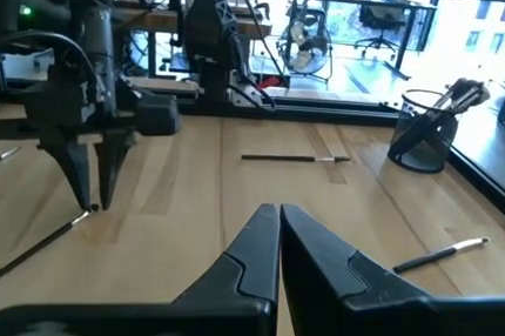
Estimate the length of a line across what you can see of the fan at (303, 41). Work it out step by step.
Real size ≈ 54.1 cm
Opposite edges: (293, 22), (318, 71)
Apparent size = √((318 − 293)² + (71 − 22)²) = 55 px
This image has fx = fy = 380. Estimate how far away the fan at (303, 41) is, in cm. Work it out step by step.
Depth = focal length × real size / apparent size = 380 × 54.1 / 55 = 373.8 cm
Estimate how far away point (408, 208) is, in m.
0.468
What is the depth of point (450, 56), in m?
4.067
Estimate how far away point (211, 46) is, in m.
0.598
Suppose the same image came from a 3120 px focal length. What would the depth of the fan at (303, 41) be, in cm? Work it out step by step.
Depth = focal length × real size / apparent size = 3120 × 54.1 / 55 = 3068.9 cm
